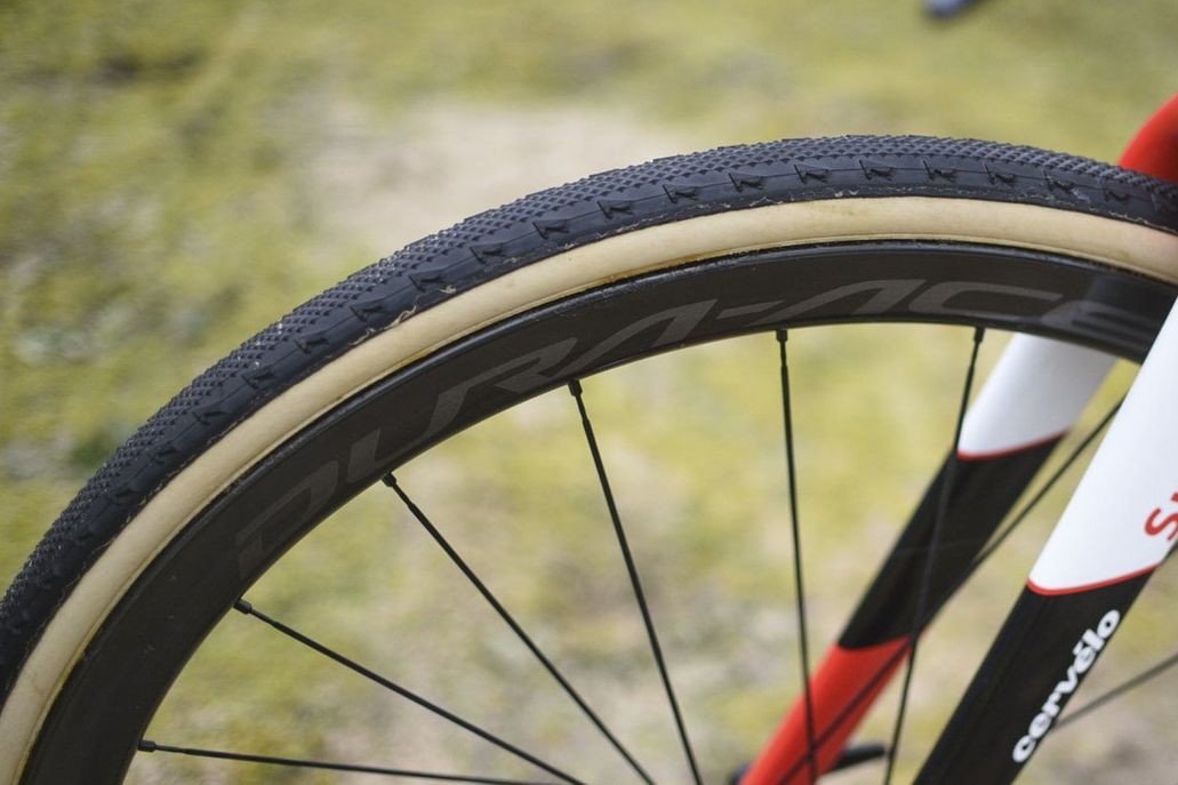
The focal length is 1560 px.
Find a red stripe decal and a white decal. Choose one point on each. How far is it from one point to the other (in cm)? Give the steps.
Red stripe decal: at (1092, 585), depth: about 61.2 cm
White decal: at (1175, 434), depth: about 58.9 cm
Gap across the image: about 6.6 cm
Depth gap = 61.2 - 58.9 = 2.3 cm
Total distance = sqrt(gap across the image^2 + depth gap^2) = sqrt(6.6^2 + 2.3^2) = 7.0 cm
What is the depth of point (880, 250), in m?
0.58
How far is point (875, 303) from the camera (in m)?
0.60
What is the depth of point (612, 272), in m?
0.56
